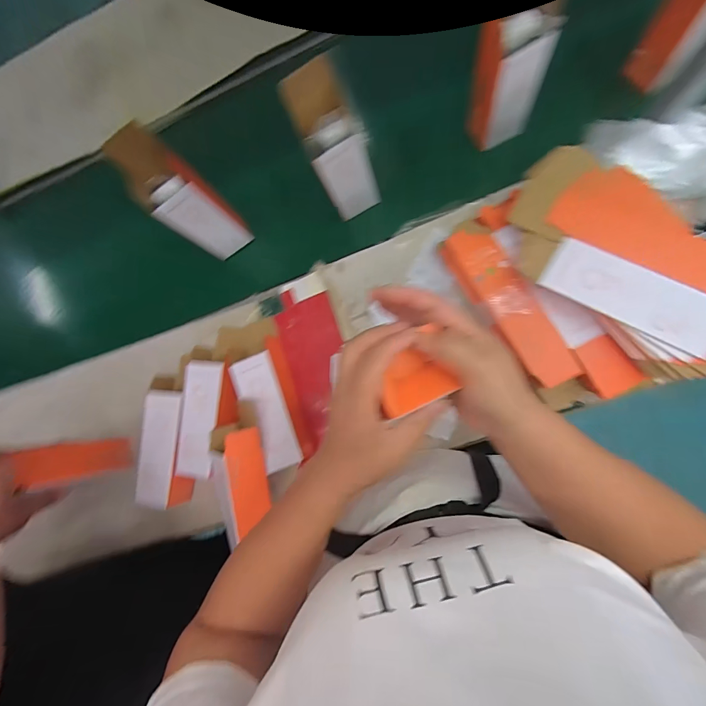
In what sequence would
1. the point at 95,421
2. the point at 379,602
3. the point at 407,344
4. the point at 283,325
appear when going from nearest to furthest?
1. the point at 379,602
2. the point at 407,344
3. the point at 283,325
4. the point at 95,421

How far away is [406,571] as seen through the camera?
0.722 feet

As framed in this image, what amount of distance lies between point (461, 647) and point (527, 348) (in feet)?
1.14

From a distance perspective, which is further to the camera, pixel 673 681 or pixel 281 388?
pixel 281 388

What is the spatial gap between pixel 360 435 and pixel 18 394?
805mm

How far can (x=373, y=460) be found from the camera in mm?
278

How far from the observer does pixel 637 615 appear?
0.19m

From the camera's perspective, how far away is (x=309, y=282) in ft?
2.03

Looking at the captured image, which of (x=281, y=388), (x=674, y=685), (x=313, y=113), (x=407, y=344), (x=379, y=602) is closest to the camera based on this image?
(x=674, y=685)

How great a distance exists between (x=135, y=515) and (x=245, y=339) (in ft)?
1.23

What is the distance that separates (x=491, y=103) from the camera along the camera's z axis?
49.6 cm

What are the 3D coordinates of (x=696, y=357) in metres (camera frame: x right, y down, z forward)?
(0.349, 0.004, 0.372)

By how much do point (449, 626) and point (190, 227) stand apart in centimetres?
58.2

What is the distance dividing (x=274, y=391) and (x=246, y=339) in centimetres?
12.7

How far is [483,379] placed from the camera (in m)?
0.26

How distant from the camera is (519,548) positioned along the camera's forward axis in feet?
0.71

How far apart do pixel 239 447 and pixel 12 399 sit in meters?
0.55

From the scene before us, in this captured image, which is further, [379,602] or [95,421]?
[95,421]

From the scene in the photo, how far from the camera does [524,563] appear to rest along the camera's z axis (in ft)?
0.68

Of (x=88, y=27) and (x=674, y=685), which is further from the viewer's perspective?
(x=88, y=27)

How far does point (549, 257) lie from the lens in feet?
1.40

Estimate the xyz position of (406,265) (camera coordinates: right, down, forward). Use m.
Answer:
(0.084, -0.139, 0.583)

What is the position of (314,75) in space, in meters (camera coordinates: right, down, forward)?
(-0.044, -0.316, 0.417)
